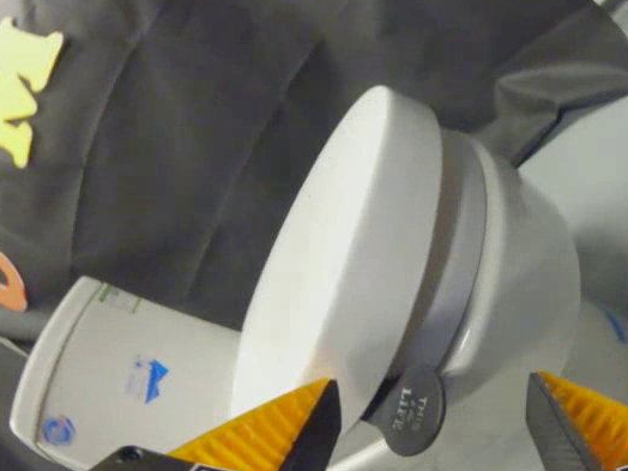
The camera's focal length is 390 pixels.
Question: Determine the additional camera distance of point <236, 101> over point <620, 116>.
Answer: That's about 292 millimetres.

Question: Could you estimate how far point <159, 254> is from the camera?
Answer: Its depth is about 1087 millimetres.

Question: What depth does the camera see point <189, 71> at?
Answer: Point <189, 71> sits about 824 millimetres away.

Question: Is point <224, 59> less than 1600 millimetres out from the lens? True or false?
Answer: True.

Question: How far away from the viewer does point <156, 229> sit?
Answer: About 1045 millimetres from the camera.

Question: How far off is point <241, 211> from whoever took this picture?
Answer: Around 1047 millimetres.

